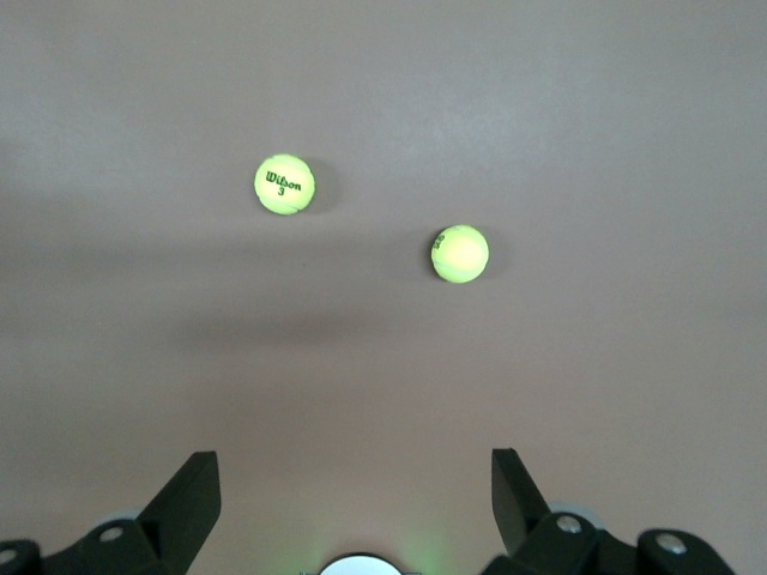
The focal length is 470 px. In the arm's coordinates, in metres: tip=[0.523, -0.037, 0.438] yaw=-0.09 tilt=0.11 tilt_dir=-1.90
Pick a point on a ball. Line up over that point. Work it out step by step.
Ball: at (283, 182)
Going straight down, the gripper lands at: (383, 258)
Error right in the image ≈ -0.110 m
Error up in the image ≈ 0.096 m
Image right, in the arm's axes = (cos(yaw), sin(yaw)) = (cos(-0.09), sin(-0.09)) = (0.996, -0.090)
Image up, in the arm's axes = (-sin(yaw), cos(yaw)) = (0.090, 0.996)
Move = error right · image right + error up · image up = -0.110 · (0.996, -0.090) + 0.096 · (0.090, 0.996) = (-0.101, 0.106) m
Target = tip + move = (0.523, -0.037) + (-0.101, 0.106) = (0.422, 0.069) m
Length of the move = √((-0.101)² + 0.106²) = 0.146 m
Lined up already (within 0.02 m)? 0.146 ≥ 0.02, so no
